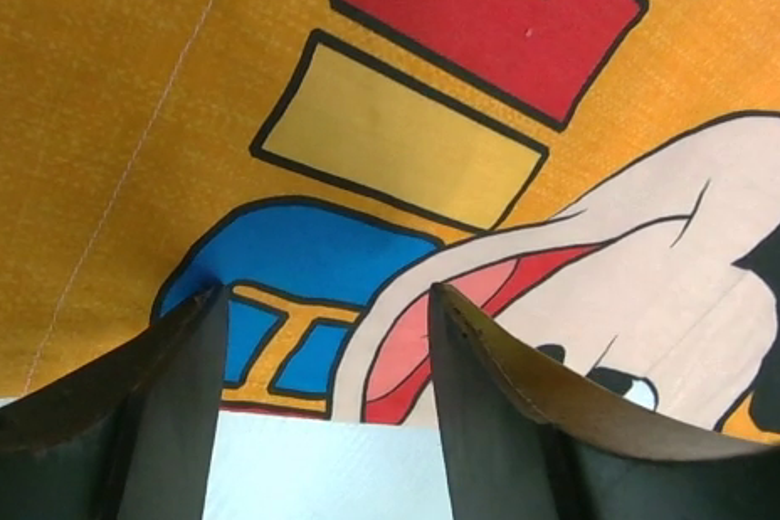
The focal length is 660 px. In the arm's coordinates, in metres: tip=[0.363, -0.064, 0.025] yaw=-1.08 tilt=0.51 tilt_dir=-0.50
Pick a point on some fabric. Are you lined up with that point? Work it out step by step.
Fabric: at (330, 64)
Spot straight below the gripper: (309, 279)
Offset right in the picture ~ 0.004 m
Offset up in the picture ~ 0.054 m
Picture right, in the arm's axes = (cos(yaw), sin(yaw)) = (cos(-1.08), sin(-1.08)) = (0.471, -0.882)
Picture up, in the arm's axes = (-sin(yaw), cos(yaw)) = (0.882, 0.471)
Move = offset right * picture right + offset up * picture up = 0.004 * (0.471, -0.882) + 0.054 * (0.882, 0.471) = (0.050, 0.022) m
New position = tip + move = (0.363, -0.064) + (0.050, 0.022) = (0.413, -0.042) m
Distance to move = sqrt(0.050**2 + 0.022**2) = 0.055 m
Lined up (within 0.02 m)? 0.055 >= 0.02, so no
